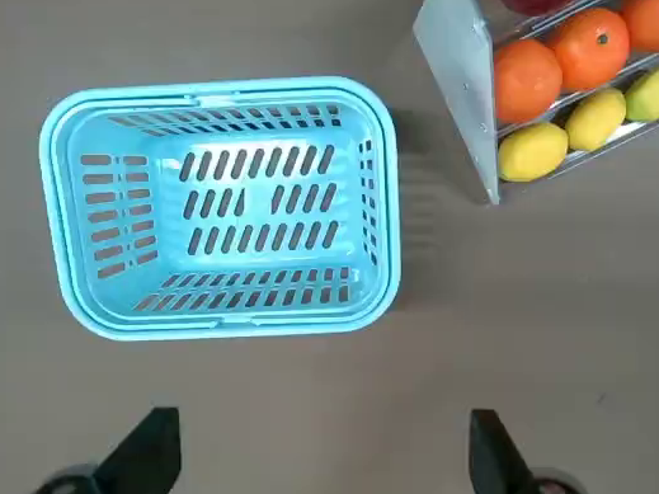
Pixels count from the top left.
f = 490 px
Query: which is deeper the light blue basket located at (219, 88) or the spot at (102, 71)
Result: spot at (102, 71)
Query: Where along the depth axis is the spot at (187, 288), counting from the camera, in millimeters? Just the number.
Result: 573
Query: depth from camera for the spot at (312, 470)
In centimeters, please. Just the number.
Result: 68.3
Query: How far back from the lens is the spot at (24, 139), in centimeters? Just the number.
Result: 63.4
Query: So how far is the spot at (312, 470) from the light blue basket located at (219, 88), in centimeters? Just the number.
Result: 51.9
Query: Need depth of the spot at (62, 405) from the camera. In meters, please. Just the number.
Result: 0.687
